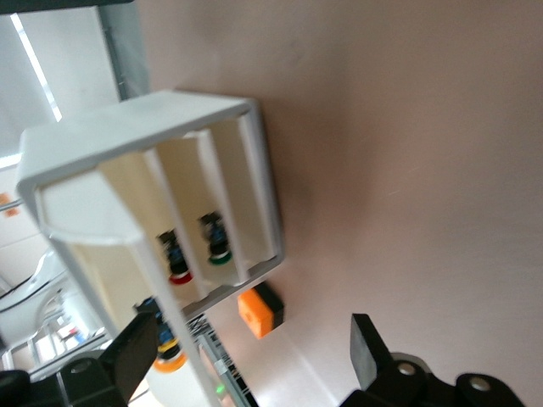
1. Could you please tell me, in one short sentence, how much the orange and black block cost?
I'm afraid the photo can't tell us what the block cost.
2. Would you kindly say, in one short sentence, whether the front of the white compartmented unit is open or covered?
The front of the white unit is open, so its compartments can be seen into.
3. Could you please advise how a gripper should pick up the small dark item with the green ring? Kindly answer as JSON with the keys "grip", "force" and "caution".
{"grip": "close the fingers on opposite sides of its dark body", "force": "gentle but firm", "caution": "avoid bumping the compartment dividers while taking it out"}
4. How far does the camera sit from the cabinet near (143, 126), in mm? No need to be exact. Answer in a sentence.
It's about 409 millimetres away.
